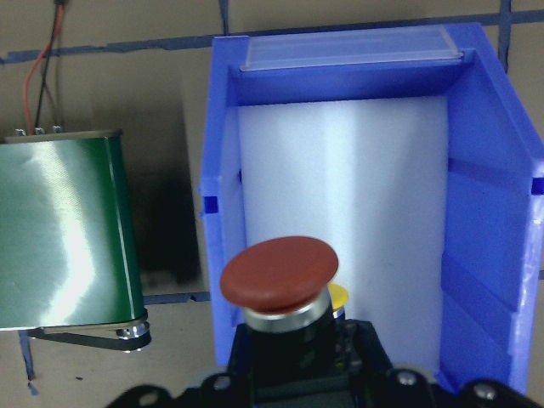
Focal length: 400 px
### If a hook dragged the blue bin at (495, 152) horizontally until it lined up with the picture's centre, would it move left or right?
Left.

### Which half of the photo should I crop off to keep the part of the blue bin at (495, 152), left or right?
Left.

